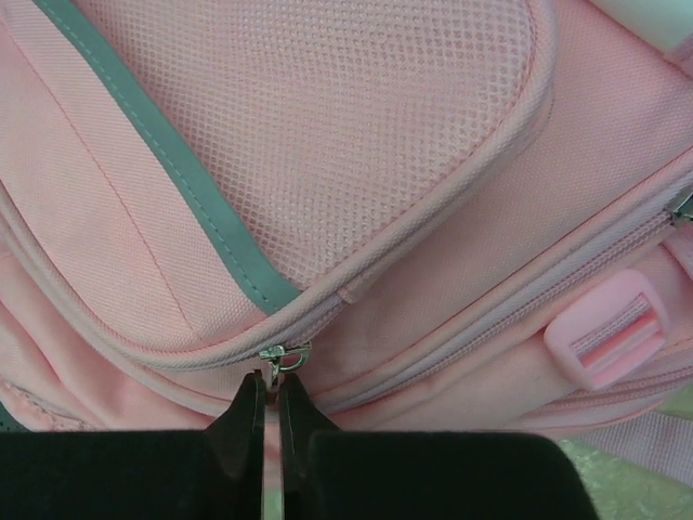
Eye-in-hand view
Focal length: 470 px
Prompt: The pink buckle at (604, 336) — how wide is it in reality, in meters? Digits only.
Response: 0.029

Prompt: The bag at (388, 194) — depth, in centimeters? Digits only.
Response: 10.4

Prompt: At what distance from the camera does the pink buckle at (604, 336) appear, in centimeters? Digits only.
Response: 12.0

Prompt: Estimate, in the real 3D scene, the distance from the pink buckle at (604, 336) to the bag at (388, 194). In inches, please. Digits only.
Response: 2.8

